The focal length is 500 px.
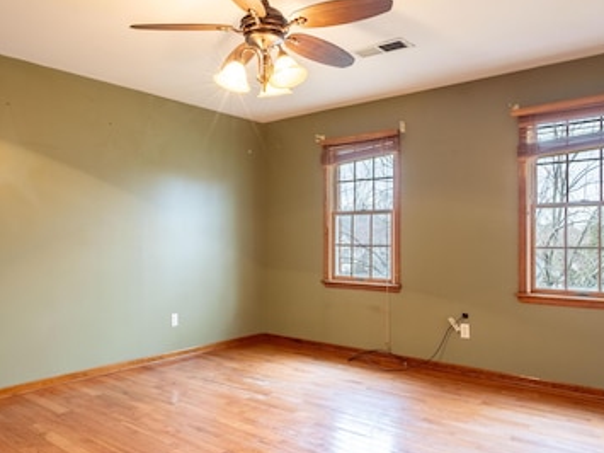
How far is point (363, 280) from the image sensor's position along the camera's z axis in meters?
5.12

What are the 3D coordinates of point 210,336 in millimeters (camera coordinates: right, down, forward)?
(-969, 1151, 5190)

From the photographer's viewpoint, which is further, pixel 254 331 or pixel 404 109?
pixel 254 331

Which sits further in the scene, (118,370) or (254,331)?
(254,331)

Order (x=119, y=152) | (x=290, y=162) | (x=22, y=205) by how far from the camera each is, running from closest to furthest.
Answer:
(x=22, y=205)
(x=119, y=152)
(x=290, y=162)

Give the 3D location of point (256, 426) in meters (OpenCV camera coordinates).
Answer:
(-0.29, 1.25, 3.09)

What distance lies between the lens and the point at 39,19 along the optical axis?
3.08 m

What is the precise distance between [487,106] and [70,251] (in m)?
3.66

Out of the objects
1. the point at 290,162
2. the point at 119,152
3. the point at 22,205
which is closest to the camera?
the point at 22,205

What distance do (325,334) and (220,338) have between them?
1120 millimetres

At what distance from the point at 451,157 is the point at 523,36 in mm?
1225

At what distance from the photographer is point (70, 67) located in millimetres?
3948

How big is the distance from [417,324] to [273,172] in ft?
7.69

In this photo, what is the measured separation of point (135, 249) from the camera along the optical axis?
4.52m

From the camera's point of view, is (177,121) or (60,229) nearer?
(60,229)

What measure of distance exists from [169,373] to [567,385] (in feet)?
10.4

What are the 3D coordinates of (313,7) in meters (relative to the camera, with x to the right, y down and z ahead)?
(0.05, -0.97, 2.29)

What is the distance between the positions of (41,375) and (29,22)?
2562 mm

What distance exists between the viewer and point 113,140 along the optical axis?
436 cm

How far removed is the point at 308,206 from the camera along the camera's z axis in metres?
5.48

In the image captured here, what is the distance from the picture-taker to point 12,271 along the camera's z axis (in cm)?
367

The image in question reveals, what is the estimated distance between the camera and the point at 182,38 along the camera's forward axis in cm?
335

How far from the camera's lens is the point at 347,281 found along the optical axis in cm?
519
